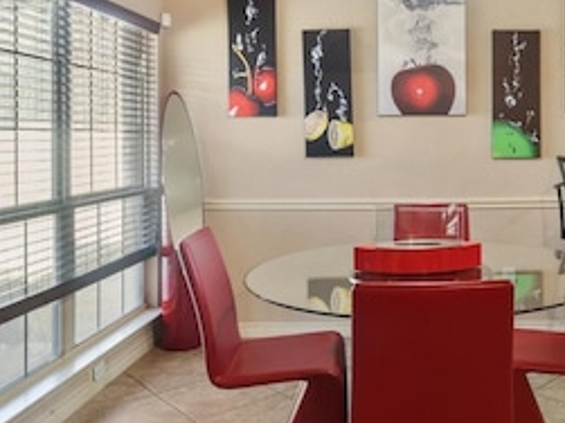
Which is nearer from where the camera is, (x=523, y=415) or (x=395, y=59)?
(x=523, y=415)

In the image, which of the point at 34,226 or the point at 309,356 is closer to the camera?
the point at 309,356

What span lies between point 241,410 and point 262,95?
6.05ft

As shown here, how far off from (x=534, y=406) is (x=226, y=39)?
9.18ft

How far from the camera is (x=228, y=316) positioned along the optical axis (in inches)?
92.0

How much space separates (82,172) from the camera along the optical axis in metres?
3.18

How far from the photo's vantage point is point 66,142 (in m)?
3.05

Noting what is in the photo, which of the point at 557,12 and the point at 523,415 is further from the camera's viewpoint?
the point at 557,12

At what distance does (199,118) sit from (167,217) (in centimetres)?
66

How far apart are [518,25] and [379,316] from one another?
2670 mm

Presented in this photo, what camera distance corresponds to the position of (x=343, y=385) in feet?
7.02

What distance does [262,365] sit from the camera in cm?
214

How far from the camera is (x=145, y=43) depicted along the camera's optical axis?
12.1 ft

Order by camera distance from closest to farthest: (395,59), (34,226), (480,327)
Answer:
(480,327)
(34,226)
(395,59)

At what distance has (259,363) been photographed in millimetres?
2164

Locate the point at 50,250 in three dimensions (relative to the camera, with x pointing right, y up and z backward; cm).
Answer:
(-101, -15, -298)

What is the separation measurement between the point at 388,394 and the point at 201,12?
2951 mm

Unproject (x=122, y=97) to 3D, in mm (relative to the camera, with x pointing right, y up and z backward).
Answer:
(-867, 675, -3505)

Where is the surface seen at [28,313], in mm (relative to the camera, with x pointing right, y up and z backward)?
(-1076, -422, -2974)

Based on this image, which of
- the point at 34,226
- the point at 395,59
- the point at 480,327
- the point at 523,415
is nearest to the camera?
the point at 480,327

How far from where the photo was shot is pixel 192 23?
380 centimetres

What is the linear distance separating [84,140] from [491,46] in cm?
239

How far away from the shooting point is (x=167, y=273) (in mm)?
3722
